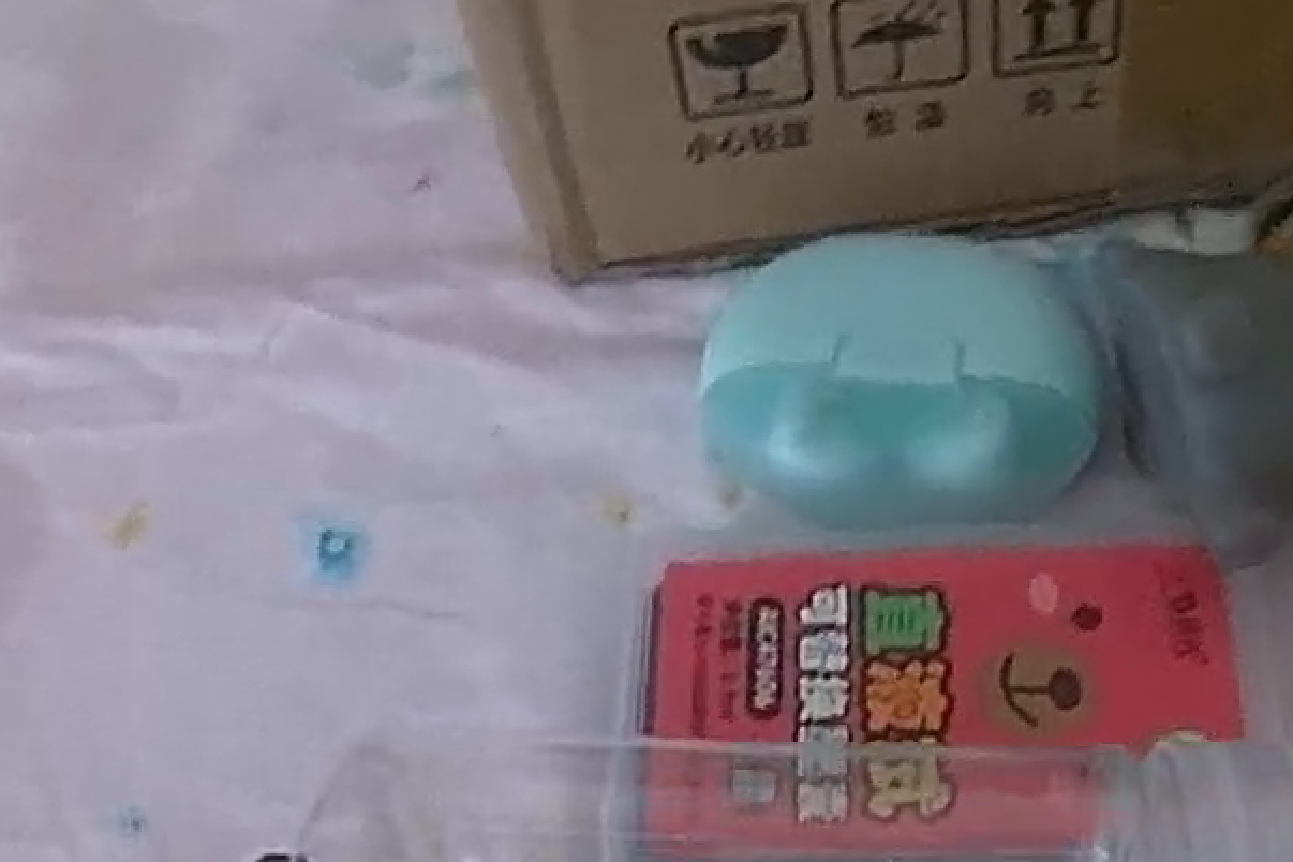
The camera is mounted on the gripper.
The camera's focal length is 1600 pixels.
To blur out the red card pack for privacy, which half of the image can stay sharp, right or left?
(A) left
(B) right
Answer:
(A) left
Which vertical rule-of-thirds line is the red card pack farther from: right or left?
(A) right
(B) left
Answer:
(B) left
